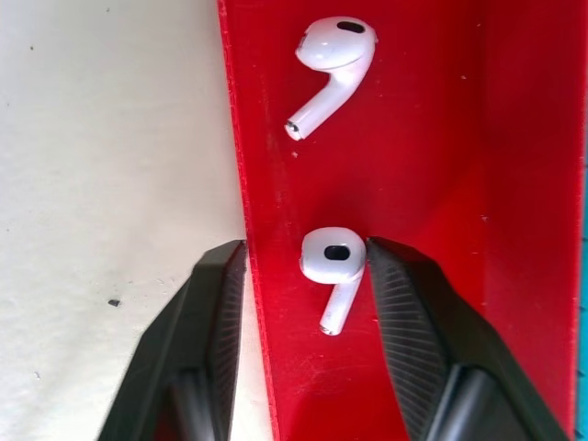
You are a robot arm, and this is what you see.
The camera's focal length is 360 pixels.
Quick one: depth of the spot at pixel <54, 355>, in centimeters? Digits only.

11.8

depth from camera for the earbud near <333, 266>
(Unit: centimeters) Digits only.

9.5

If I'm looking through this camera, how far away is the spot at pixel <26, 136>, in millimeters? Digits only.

107

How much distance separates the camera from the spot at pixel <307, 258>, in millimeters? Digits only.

96

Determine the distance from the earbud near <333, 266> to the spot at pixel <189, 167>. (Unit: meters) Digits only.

0.052

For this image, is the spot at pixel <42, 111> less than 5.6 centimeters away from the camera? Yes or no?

No.

